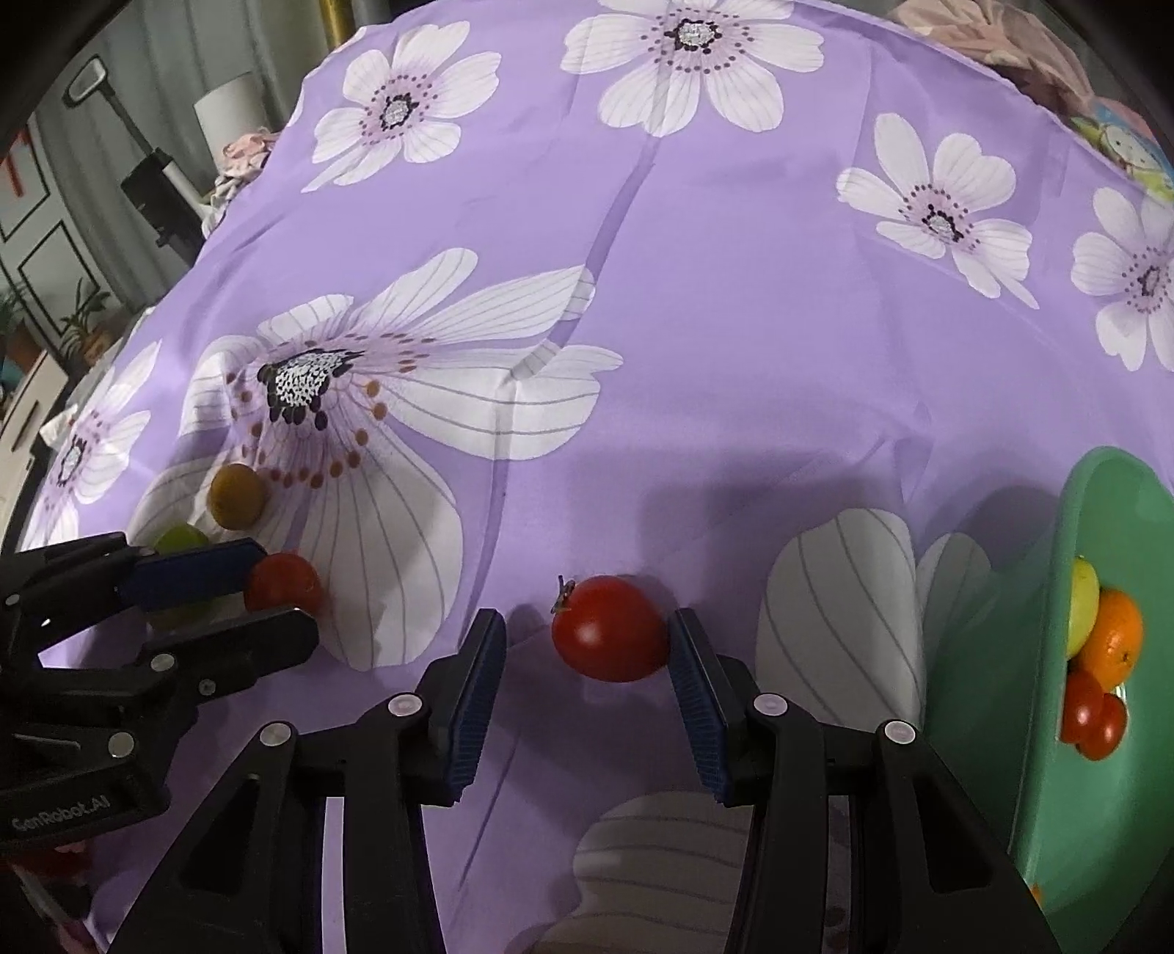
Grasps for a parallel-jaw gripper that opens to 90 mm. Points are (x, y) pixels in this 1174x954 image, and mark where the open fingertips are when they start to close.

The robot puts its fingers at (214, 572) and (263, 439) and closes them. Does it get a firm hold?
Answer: No

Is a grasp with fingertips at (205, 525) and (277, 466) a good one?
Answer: Yes

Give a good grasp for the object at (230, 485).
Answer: [[206, 529], [277, 467]]

